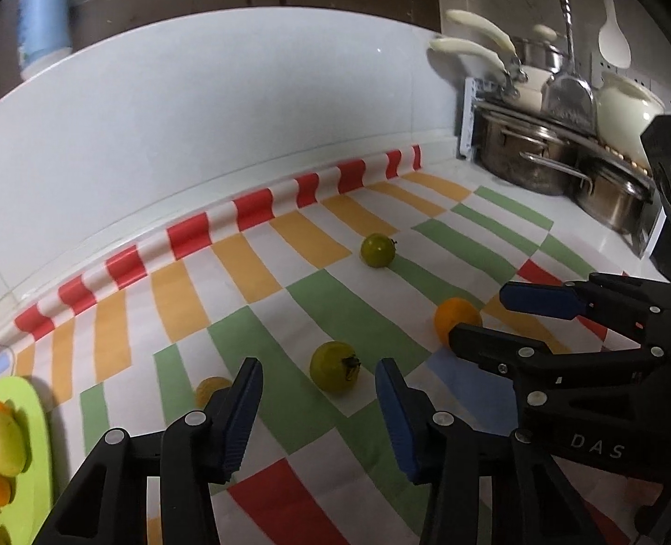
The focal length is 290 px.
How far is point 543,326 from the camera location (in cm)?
18.3

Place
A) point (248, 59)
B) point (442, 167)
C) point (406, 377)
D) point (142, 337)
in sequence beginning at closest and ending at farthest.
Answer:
point (406, 377), point (142, 337), point (248, 59), point (442, 167)

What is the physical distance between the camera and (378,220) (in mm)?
307

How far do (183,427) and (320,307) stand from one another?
0.153m

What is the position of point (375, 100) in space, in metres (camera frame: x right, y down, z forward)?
(0.059, -0.240, 0.346)

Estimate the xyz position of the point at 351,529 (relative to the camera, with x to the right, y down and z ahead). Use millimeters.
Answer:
(10, 120, 95)

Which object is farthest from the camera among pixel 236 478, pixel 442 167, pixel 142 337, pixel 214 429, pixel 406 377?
pixel 442 167

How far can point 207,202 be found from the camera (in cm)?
27.3

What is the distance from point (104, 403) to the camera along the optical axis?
139 mm

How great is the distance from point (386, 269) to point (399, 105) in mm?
289

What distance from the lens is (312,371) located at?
0.487ft

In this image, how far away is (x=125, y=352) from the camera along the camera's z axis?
17.6 cm

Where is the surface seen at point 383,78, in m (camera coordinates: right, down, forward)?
(0.070, -0.272, 0.331)

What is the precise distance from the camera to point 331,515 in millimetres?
101

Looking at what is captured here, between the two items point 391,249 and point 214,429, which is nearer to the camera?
point 214,429

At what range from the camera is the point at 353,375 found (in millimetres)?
147

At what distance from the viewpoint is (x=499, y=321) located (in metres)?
0.191

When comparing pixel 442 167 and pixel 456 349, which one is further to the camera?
pixel 442 167

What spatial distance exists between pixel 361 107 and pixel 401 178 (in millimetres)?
120

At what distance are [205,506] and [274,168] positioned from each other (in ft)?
1.056

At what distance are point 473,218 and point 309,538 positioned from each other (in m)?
0.337

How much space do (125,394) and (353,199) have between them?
12.40 inches

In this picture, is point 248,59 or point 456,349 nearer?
point 456,349
